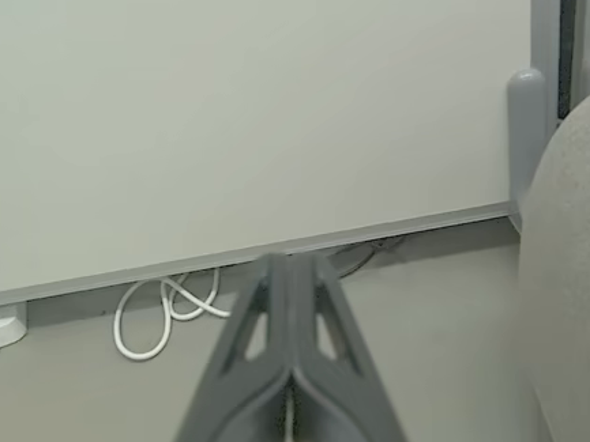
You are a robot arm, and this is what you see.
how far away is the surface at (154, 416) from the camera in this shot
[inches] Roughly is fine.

28 inches.

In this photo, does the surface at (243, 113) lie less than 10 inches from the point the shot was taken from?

No.

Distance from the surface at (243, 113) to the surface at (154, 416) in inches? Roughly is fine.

13 inches.

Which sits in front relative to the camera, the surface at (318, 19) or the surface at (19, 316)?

The surface at (318, 19).

